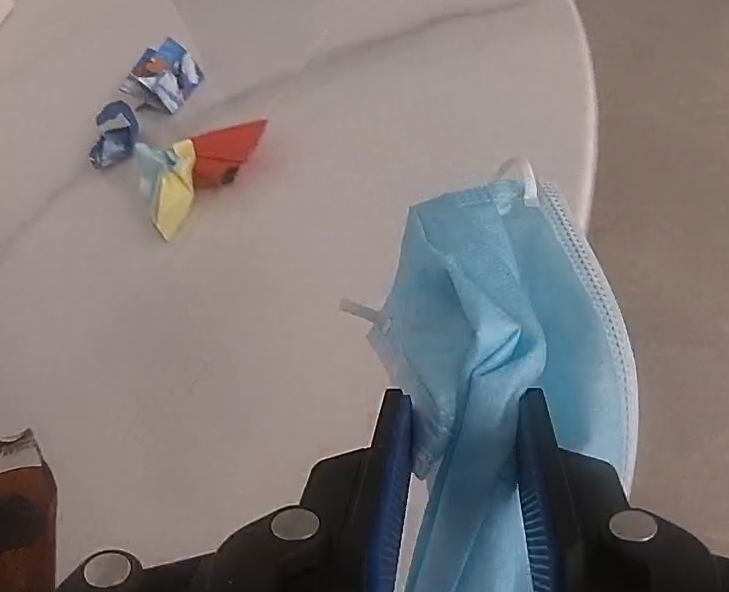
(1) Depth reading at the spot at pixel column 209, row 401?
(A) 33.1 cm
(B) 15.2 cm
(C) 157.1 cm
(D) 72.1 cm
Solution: (A) 33.1 cm
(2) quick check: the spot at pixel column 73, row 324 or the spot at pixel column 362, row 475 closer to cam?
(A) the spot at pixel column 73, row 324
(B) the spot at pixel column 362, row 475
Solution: (B) the spot at pixel column 362, row 475
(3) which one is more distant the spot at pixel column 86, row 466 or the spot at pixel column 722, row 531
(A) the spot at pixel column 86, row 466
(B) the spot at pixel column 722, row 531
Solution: (B) the spot at pixel column 722, row 531
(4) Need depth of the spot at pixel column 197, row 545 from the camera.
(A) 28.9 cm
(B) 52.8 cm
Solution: (A) 28.9 cm
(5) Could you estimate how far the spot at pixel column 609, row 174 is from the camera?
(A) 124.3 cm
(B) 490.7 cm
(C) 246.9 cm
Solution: (A) 124.3 cm
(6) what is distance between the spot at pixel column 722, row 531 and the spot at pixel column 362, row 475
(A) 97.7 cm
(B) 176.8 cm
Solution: (A) 97.7 cm
